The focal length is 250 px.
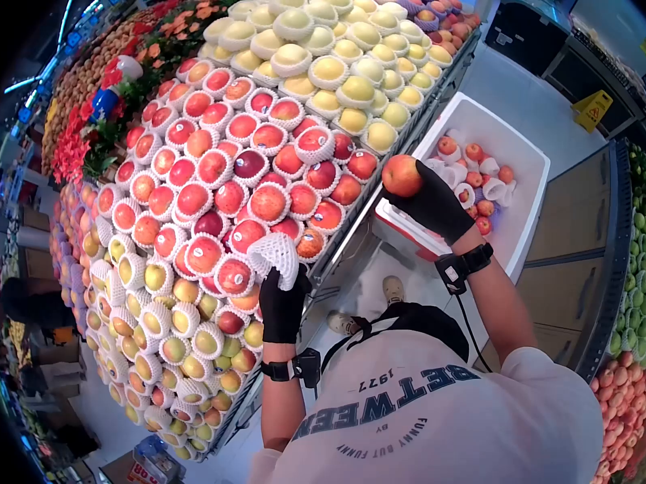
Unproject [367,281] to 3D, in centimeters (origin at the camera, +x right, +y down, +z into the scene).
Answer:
(27.3, 24.7, 151.4)

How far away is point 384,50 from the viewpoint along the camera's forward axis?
0.532 m

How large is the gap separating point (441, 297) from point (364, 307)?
481 millimetres

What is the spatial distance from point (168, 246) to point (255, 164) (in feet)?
0.957

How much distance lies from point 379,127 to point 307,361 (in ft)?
1.881

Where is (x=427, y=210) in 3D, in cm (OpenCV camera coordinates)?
(17.8, -5.6, 40.2)

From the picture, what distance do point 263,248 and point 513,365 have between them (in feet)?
1.234

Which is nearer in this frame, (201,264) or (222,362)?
(201,264)

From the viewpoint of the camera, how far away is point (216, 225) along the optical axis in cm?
55.6

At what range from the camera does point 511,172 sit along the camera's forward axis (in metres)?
0.796

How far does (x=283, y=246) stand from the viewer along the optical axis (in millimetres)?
362

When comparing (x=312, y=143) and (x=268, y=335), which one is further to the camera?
(x=312, y=143)

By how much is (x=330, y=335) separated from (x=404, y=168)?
1238 mm

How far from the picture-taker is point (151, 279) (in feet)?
1.614

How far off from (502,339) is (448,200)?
259 mm

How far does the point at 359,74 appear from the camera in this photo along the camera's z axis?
53.0 cm

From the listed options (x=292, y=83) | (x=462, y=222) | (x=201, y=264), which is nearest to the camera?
(x=462, y=222)

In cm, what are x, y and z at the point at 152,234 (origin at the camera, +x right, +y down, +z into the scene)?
(-43.3, -2.4, 52.4)

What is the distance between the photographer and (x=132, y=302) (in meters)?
0.488

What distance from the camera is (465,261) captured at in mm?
366

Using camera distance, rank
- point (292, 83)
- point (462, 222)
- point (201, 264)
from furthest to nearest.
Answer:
1. point (292, 83)
2. point (201, 264)
3. point (462, 222)

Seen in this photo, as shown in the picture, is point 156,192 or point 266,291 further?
point 156,192

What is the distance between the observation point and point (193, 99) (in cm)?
53.0
